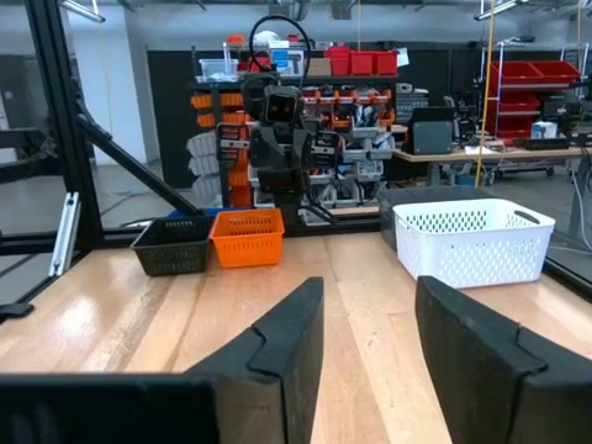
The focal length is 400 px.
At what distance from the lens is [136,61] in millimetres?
4892

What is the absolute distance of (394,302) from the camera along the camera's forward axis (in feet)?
1.631

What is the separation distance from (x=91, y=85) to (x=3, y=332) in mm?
5296

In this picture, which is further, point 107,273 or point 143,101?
point 143,101

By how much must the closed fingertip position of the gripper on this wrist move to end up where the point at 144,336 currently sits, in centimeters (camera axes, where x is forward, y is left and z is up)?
(35.6, 18.9, -11.0)

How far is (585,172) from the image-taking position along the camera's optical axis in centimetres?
256.3

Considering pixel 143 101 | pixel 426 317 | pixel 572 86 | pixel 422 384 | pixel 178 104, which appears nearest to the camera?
pixel 426 317

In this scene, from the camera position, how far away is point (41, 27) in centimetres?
64.8

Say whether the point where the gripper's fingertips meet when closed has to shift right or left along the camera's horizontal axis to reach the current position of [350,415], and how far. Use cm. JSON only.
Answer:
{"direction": "right", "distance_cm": 2.5}

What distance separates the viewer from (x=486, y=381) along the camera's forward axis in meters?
0.064

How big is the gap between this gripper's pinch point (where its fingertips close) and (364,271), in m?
0.493

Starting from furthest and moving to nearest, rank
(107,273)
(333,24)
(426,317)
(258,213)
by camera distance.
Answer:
(333,24) > (258,213) > (107,273) > (426,317)

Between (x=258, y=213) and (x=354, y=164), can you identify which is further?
(x=354, y=164)

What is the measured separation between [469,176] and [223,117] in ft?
7.939

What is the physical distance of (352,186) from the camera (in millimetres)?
2402

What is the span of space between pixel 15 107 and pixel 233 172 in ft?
11.496

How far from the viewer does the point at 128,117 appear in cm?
507.0

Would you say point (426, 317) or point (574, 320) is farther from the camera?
point (574, 320)

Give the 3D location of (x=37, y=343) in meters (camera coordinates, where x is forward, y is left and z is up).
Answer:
(0.463, 0.285, -0.135)

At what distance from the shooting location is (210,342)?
0.440 m

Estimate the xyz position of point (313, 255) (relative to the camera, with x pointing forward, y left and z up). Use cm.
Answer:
(66.8, -3.1, -5.7)

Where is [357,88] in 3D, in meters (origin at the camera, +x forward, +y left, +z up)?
(2.241, -0.351, 0.761)

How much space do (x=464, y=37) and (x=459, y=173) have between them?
6.082ft

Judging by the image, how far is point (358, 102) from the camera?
2228mm

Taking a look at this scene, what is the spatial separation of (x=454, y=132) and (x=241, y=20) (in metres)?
3.322

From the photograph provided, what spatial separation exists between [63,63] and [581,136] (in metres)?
2.849

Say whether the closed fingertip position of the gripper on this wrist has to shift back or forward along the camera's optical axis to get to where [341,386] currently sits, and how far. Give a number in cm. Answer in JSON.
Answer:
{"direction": "forward", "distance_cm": 24.8}
